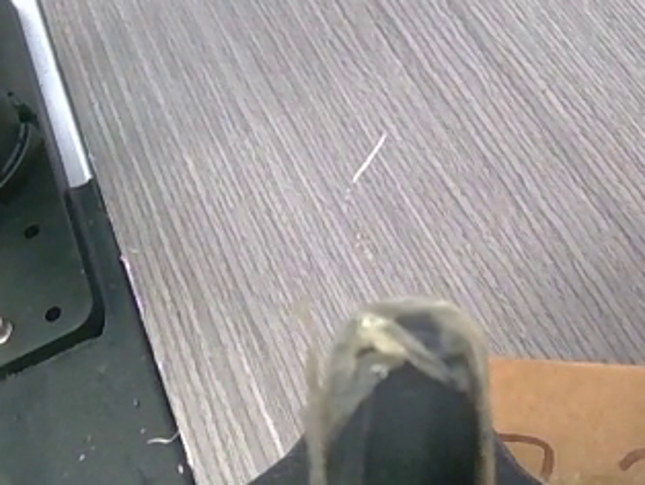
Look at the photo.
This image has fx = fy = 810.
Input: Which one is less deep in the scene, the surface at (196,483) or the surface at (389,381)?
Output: surface at (389,381)
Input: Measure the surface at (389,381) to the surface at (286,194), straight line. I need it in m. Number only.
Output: 0.244
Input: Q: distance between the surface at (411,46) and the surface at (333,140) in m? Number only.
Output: 0.053
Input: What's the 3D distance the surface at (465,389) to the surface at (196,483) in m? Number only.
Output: 0.209
